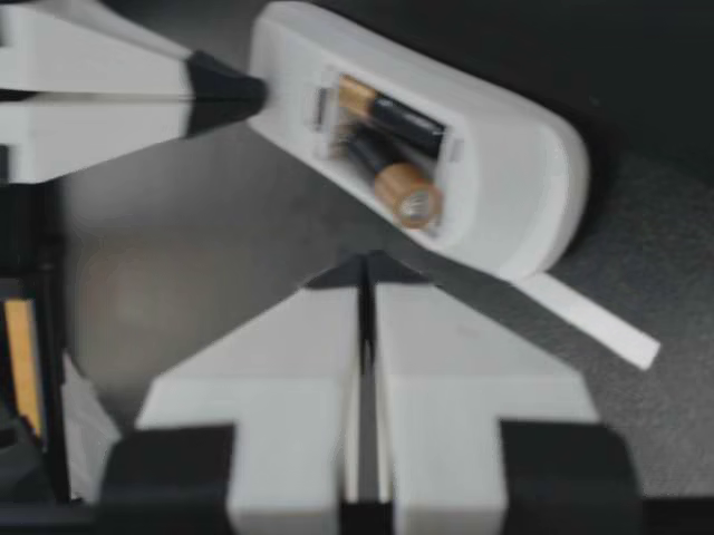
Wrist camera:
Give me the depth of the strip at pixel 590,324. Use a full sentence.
Measured from the camera, the strip at pixel 590,324 is 195 millimetres away.
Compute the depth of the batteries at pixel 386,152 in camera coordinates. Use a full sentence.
Seen from the camera, the batteries at pixel 386,152 lies at a depth of 215 millimetres.
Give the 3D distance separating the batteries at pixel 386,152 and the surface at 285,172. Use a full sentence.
As the crow flies, the batteries at pixel 386,152 to the surface at 285,172 is 94 millimetres.
